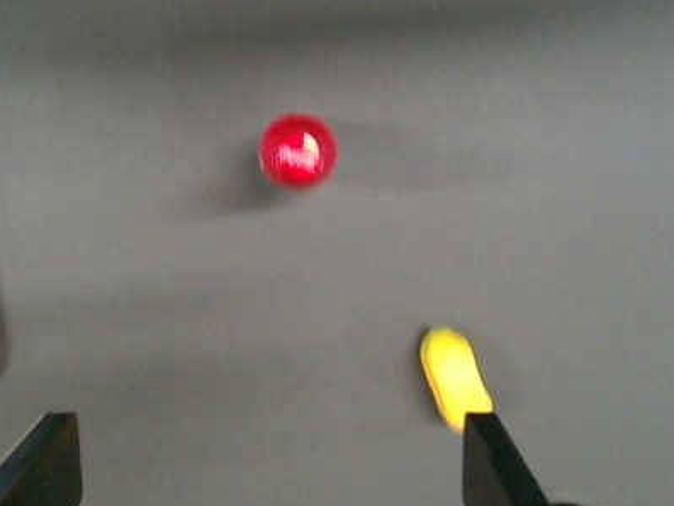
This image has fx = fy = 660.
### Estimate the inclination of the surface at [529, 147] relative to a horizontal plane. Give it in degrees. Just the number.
0

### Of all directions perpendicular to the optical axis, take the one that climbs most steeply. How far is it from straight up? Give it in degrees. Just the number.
79

